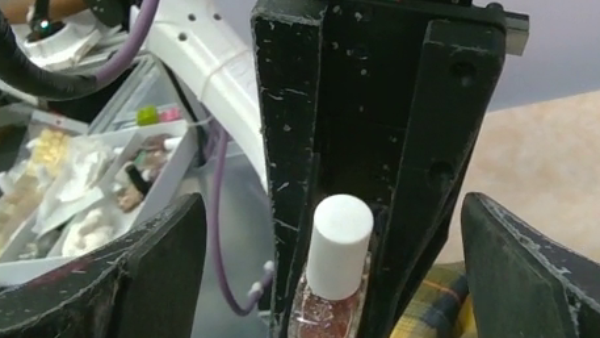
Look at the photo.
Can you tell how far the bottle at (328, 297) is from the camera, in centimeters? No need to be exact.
around 16 cm

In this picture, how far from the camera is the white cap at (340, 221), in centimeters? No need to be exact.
around 15 cm

